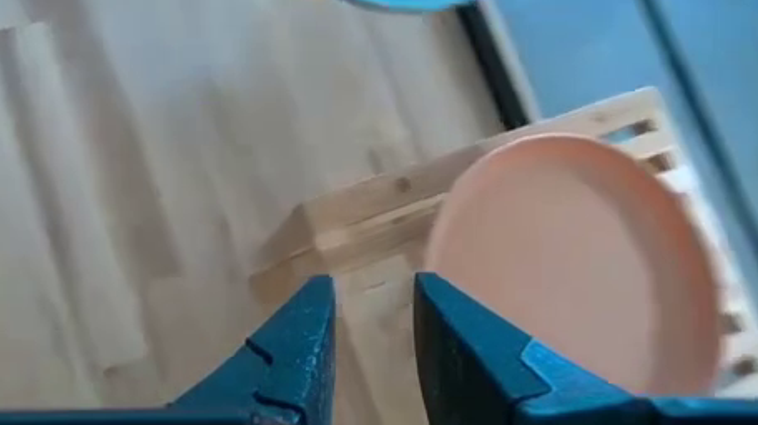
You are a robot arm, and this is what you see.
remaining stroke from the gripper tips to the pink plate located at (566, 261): 18.6 centimetres
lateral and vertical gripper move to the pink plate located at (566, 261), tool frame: 12.8 centimetres to the right, then 8.5 centimetres down
